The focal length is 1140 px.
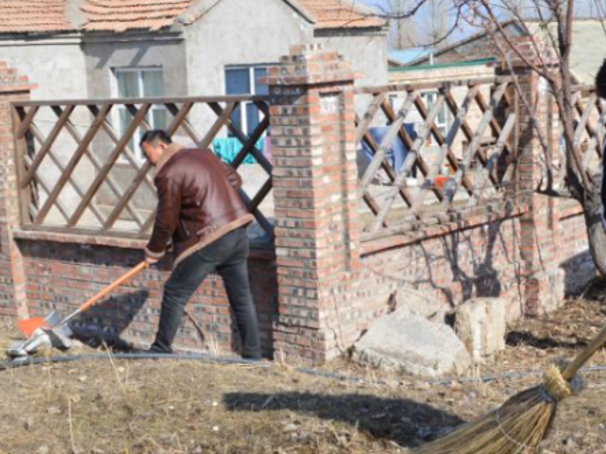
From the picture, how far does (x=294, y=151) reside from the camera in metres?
8.35

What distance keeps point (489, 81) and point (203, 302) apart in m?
3.33

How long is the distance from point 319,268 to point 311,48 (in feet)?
5.24

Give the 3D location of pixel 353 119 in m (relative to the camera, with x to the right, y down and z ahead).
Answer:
(0.38, -0.81, 8.69)

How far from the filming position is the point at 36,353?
8.76 metres

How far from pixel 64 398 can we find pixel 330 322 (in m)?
2.19

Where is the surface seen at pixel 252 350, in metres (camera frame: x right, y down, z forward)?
(-0.38, 0.94, 8.62)

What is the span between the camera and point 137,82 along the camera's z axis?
1859 cm

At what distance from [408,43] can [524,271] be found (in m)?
32.9

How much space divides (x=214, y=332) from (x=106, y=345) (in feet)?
3.04

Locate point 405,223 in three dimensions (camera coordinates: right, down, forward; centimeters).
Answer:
(85, -3, 956)

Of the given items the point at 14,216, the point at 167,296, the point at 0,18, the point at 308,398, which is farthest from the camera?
the point at 0,18

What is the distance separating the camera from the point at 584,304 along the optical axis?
11.4m

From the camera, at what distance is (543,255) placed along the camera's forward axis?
11.1 m

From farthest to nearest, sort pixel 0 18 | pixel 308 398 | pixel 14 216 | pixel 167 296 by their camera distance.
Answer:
pixel 0 18 → pixel 14 216 → pixel 167 296 → pixel 308 398

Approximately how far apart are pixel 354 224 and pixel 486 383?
5.37ft

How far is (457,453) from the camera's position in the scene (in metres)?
5.52

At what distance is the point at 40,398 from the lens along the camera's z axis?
7302mm

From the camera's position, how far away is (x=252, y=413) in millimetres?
6863

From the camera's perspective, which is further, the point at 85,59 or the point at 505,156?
the point at 85,59

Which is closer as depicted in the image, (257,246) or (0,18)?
(257,246)

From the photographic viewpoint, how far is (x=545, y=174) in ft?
35.9

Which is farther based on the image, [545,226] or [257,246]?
[545,226]
